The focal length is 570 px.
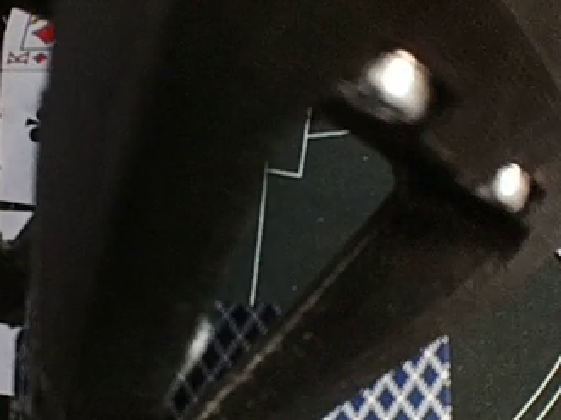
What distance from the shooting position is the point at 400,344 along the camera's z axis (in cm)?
6.1

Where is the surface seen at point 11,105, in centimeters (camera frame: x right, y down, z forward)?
(-9.9, -4.0, 19.4)

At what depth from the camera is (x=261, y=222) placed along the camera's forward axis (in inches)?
7.45

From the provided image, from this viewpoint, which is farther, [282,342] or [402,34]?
[282,342]

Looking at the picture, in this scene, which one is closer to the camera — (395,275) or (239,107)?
(239,107)

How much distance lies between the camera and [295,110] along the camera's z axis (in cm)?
3.1

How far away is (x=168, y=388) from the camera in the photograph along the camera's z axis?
0.046m

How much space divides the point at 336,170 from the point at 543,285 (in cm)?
8.6

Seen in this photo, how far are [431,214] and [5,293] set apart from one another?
0.279ft

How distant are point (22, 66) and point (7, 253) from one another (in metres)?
0.124

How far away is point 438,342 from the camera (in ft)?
0.259

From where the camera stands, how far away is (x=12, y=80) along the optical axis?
198mm

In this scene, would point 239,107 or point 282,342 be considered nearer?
point 239,107

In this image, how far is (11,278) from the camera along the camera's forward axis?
104 mm

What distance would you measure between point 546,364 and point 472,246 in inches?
5.91

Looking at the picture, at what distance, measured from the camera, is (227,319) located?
0.082 metres

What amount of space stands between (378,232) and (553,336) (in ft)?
0.509

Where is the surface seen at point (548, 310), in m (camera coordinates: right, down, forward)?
(0.097, 0.035, 0.188)

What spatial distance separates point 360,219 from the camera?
0.635 feet

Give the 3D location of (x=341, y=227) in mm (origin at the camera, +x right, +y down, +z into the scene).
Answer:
(21, 6, 191)
